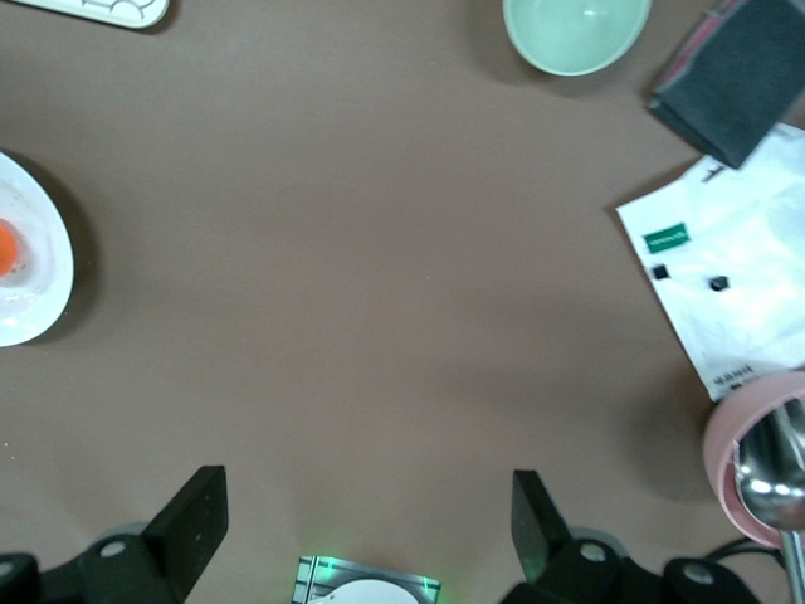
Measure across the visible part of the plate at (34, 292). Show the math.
Actual span ~ 16.5 cm
Edge pixels: (37, 183), (37, 335)
Apparent span = 335 - 183 = 152 px
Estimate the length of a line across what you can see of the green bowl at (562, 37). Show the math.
Actual span ~ 10.6 cm
Edge pixels: (511, 37), (635, 37)
Apparent span = 635 - 511 = 124 px
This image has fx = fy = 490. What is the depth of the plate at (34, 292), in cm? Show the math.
Depth = focal length * actual span / apparent span = 490 * 16.5 / 152 = 53.2 cm
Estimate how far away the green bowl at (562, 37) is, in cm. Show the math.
Depth = focal length * actual span / apparent span = 490 * 10.6 / 124 = 41.9 cm
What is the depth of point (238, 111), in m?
0.488
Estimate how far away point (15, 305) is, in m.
0.540
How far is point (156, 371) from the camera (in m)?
0.579
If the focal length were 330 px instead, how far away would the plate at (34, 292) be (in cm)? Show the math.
Depth = focal length * actual span / apparent span = 330 * 16.5 / 152 = 35.8 cm
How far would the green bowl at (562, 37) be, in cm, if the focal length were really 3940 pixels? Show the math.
Depth = focal length * actual span / apparent span = 3940 * 10.6 / 124 = 336.8 cm
